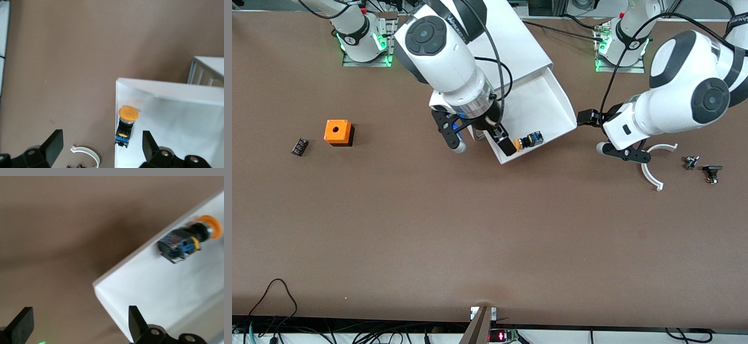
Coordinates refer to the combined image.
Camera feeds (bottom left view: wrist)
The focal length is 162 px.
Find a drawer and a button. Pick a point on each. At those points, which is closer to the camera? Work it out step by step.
Drawer: at (153, 285), depth ≈ 28.2 cm
Button: at (188, 238), depth ≈ 25.2 cm
Comparison: 25.2 < 28.2
Closer to the camera: button
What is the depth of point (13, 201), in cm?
36.3
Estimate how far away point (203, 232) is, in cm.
26.5
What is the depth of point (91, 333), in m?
0.603
